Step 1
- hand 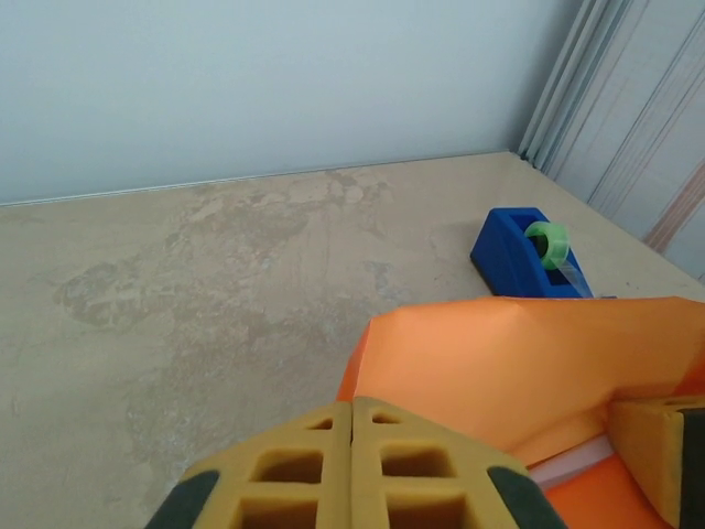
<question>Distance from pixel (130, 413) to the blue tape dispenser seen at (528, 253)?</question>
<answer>My estimate is 344 millimeters.</answer>
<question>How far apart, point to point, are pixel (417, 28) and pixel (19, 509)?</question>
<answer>They're about 631 millimeters apart.</answer>
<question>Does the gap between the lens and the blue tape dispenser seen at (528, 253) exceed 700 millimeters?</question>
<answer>no</answer>
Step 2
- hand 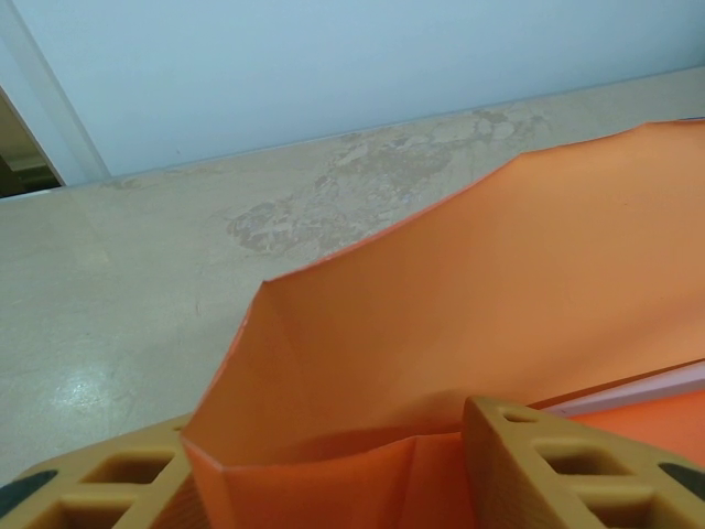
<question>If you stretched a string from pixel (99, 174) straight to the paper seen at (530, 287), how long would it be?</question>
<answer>Just about 642 millimeters.</answer>
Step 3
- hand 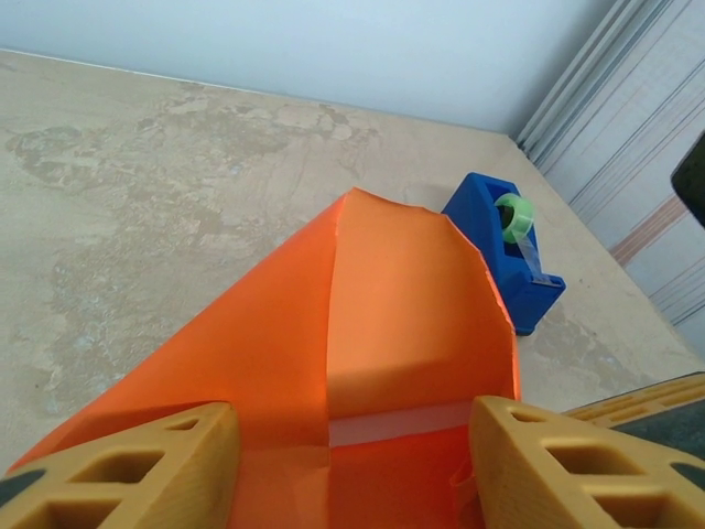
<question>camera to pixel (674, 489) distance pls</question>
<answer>It's 57 millimeters away.</answer>
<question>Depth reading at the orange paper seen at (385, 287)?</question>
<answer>Maybe 99 millimeters.</answer>
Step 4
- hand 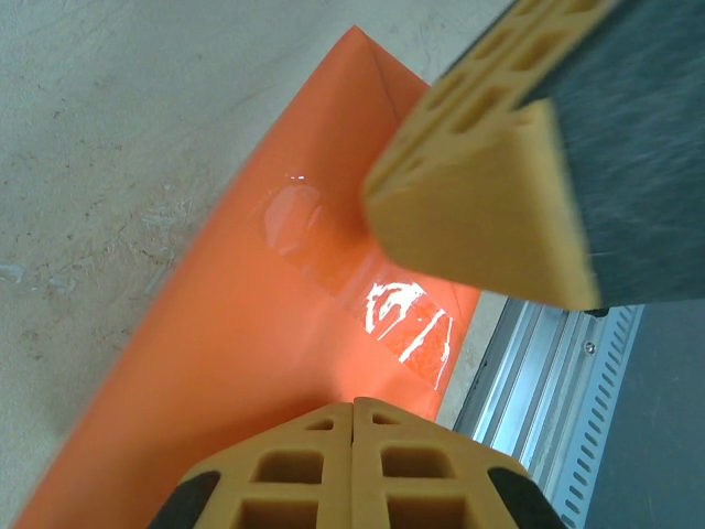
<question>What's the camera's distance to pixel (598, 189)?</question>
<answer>Its depth is about 59 millimeters.</answer>
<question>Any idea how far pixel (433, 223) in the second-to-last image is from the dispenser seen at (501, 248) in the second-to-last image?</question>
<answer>Close to 303 millimeters.</answer>
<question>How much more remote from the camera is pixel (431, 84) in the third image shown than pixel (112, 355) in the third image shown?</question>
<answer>Pixel (431, 84) in the third image shown is farther by 419 millimeters.</answer>
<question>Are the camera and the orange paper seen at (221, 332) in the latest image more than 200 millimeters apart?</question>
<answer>no</answer>
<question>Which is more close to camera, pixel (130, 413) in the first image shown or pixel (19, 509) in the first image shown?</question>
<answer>Going with pixel (19, 509) in the first image shown.</answer>
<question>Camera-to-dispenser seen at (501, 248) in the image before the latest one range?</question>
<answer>About 383 millimeters.</answer>
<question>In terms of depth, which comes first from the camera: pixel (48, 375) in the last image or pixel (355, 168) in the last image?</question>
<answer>Pixel (355, 168) in the last image is nearer.</answer>
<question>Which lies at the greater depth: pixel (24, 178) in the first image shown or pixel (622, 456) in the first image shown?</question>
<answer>Pixel (24, 178) in the first image shown is the more distant one.</answer>
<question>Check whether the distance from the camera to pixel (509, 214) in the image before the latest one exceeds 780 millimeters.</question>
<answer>no</answer>
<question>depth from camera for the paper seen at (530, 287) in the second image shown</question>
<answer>I'd say 94 millimeters.</answer>
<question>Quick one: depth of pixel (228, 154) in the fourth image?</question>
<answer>I'd estimate 252 millimeters.</answer>
